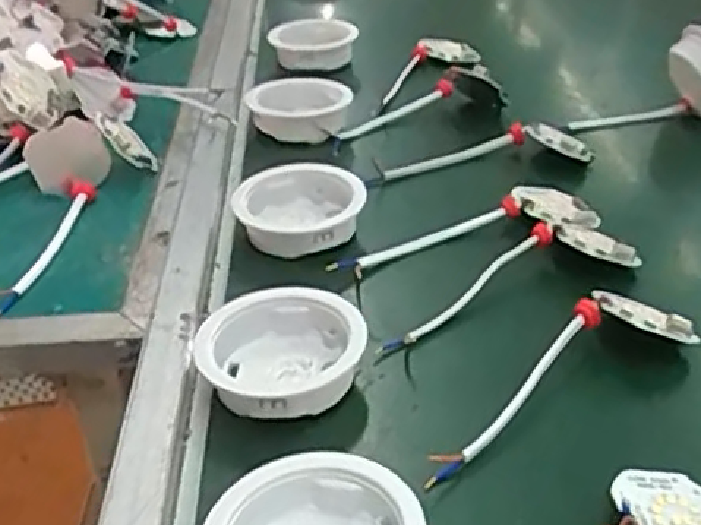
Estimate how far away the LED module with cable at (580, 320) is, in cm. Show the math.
Edges: (427, 459), (688, 318)
Real size ≈ 12.8 cm
Size in the image = √((688 - 427)² + (459 - 318)²) = 297 px
Focal length ≈ 850 px
Depth = focal length × real size / size in the image = 850 × 12.8 / 297 = 36.6 cm
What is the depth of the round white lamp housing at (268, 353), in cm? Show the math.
Edges: (191, 349), (366, 348)
Real size ≈ 7.7 cm
Size in the image = √((366 - 191)² + (349 - 348)²) = 175 px
Depth = focal length × real size / size in the image = 850 × 7.7 / 175 = 37.4 cm
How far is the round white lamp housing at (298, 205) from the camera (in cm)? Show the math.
Edges: (230, 200), (367, 200)
Real size ≈ 7.8 cm
Size in the image = 367 - 230 = 137 px
Depth = focal length × real size / size in the image = 850 × 7.8 / 137 = 48.4 cm
